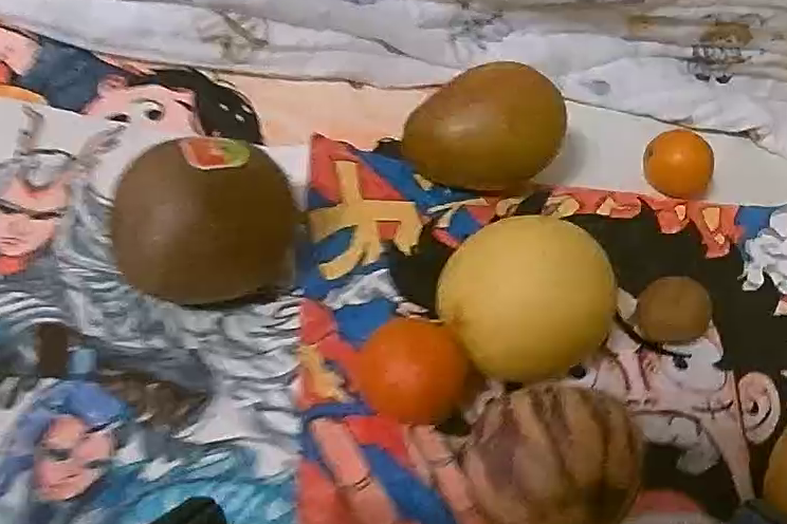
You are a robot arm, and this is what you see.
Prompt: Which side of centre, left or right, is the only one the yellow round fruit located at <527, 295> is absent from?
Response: left

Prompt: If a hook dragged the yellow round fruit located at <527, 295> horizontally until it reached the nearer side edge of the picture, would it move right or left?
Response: right

